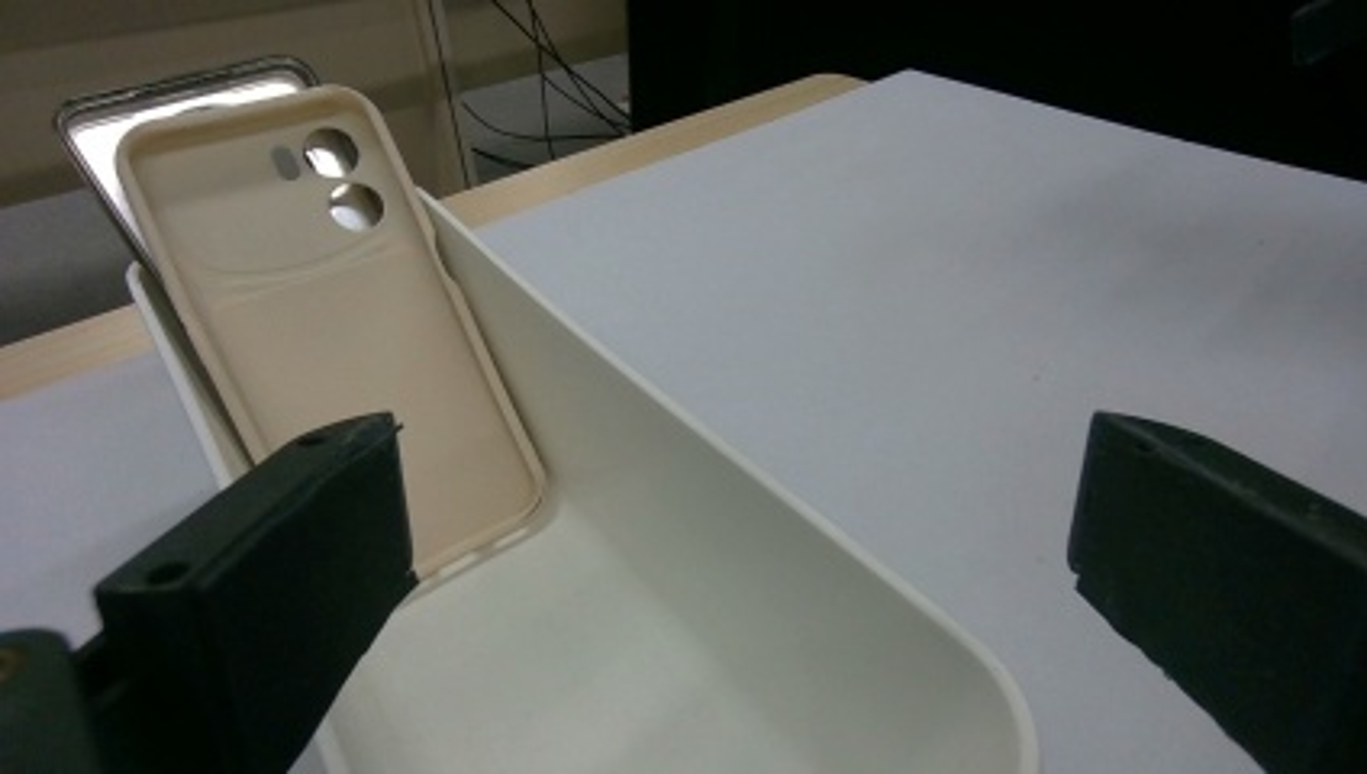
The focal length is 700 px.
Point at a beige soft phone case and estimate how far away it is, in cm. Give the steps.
Position in the image: (340, 324)
Opposite edges: (229, 109), (445, 564)
Span in the image = √((445 - 229)² + (564 - 109)²) = 504 px
Physical span ≈ 16.7 cm
Depth = focal length · physical span / span in the image = 700 · 16.7 / 504 = 23.2 cm
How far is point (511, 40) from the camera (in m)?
1.62
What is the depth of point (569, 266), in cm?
40.6
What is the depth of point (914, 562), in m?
0.25
